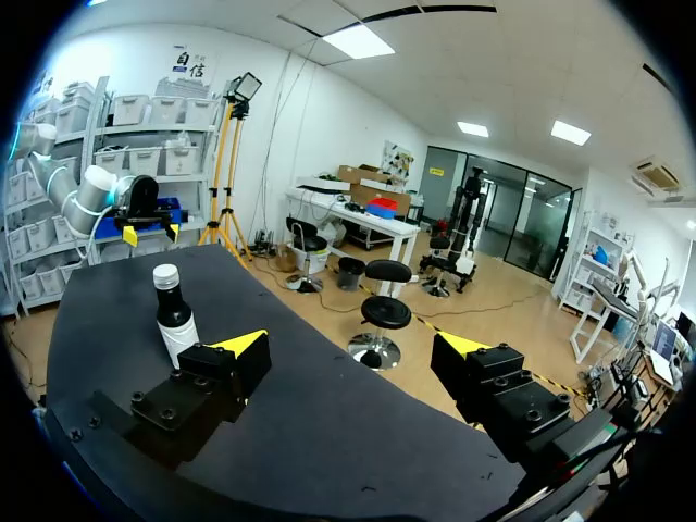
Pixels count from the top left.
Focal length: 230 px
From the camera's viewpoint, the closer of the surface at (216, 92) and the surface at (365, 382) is the surface at (365, 382).
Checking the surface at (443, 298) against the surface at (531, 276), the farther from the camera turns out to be the surface at (531, 276).
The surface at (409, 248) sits 2.11 m from the camera.
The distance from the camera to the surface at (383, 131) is 3.71 m.
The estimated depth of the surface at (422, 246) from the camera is 4.20 m.
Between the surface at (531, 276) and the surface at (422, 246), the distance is 2.63 m.
